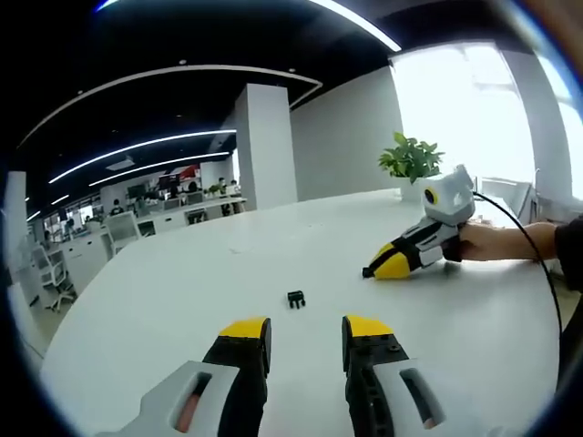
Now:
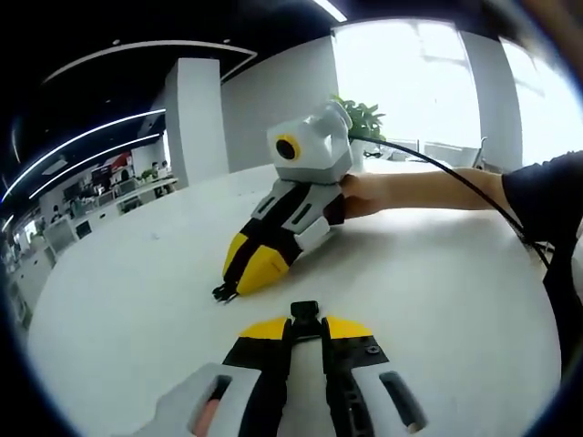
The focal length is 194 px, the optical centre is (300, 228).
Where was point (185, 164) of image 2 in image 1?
[255, 186]
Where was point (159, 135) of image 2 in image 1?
[229, 153]
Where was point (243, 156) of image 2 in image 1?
[311, 184]
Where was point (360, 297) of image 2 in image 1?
[393, 317]
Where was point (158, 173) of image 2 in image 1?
[225, 189]
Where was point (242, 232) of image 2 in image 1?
moved
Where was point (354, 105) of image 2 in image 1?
[416, 143]
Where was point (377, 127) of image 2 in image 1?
[437, 165]
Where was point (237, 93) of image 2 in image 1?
[305, 121]
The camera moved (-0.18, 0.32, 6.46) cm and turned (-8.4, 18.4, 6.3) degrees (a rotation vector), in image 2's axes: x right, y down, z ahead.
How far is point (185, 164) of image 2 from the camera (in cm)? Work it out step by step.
Same point in image 1: (255, 186)
Lens distortion: too large to triangulate
Estimated depth: about 227.6 cm
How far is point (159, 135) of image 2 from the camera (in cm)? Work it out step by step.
Same point in image 1: (229, 153)
Lens distortion: too large to triangulate
Estimated depth: about 366.5 cm
